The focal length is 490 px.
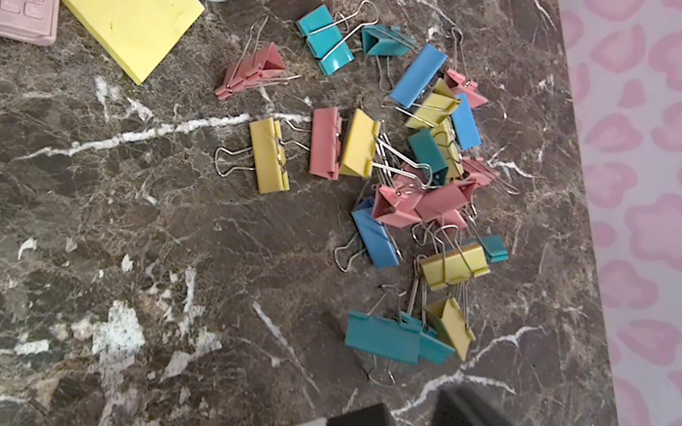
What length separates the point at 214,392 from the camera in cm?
33.3

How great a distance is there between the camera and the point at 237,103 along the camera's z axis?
0.360 m

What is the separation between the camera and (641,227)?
812 millimetres

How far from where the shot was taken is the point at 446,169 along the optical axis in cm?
47.0

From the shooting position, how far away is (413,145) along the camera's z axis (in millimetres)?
492

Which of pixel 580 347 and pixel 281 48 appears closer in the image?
pixel 281 48

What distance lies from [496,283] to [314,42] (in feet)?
1.019

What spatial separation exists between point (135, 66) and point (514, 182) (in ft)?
1.527

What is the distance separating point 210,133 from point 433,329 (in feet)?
0.878

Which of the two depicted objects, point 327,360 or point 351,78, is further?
point 351,78

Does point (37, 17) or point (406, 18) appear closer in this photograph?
point (37, 17)

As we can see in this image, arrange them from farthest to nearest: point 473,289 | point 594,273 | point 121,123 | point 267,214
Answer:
point 594,273 > point 473,289 > point 267,214 > point 121,123

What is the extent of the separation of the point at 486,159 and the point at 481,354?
186 mm

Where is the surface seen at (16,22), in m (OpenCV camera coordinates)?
(-0.178, -0.098, 0.230)

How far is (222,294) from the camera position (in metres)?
0.341

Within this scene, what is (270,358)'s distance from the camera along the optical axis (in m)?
0.368

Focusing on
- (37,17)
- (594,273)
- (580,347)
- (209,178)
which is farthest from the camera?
(594,273)

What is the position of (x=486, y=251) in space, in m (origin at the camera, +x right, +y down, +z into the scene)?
(0.120, 0.028, 0.504)

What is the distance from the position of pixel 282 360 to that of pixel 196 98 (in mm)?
187

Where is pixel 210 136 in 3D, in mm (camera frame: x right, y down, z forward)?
(-92, -50, 341)

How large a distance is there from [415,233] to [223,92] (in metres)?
0.234

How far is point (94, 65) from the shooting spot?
27.8 centimetres

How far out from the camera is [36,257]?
0.823ft
